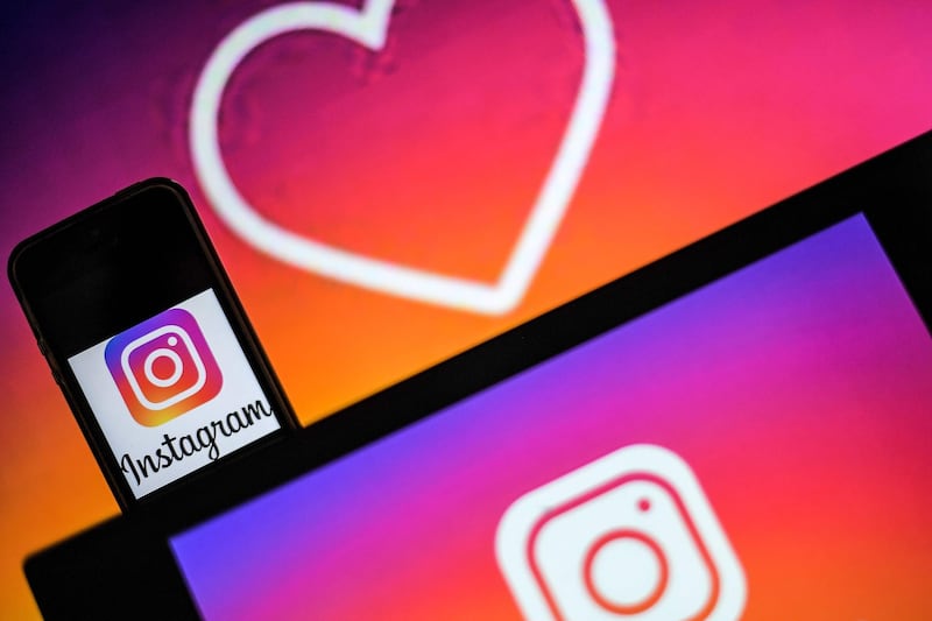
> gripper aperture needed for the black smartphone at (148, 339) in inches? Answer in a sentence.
For the black smartphone at (148, 339), the width is 2.5 inches.
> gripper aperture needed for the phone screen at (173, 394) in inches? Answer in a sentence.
For the phone screen at (173, 394), the width is 2.1 inches.
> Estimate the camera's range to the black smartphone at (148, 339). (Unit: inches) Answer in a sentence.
The scene depth at the black smartphone at (148, 339) is 16.0 inches.
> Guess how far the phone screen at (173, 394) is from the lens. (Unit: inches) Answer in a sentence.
The z-distance from the camera to the phone screen at (173, 394) is 16.6 inches.
